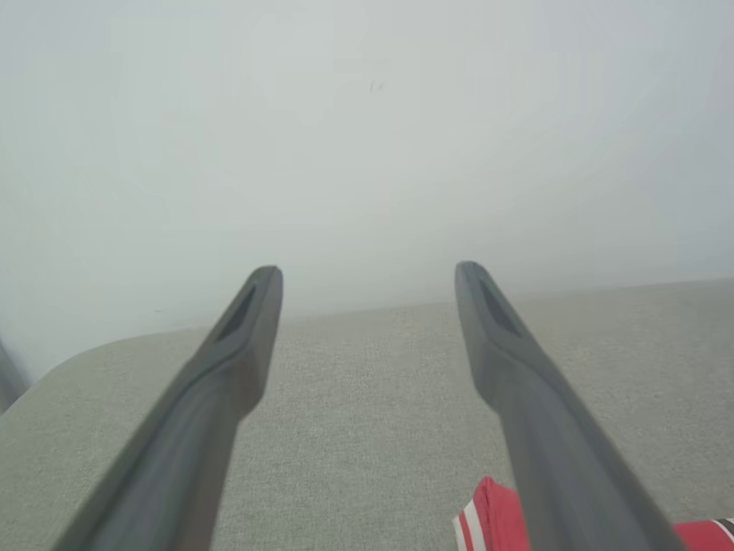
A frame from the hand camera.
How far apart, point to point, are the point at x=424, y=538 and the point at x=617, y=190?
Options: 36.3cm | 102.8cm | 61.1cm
61.1cm

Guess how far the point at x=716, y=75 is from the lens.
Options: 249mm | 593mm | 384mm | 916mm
593mm

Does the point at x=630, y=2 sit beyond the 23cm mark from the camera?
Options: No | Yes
Yes

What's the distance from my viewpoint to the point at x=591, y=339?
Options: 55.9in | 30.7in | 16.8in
16.8in

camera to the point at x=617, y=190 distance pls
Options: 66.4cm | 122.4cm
66.4cm

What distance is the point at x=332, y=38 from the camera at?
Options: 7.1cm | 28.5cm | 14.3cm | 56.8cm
56.8cm

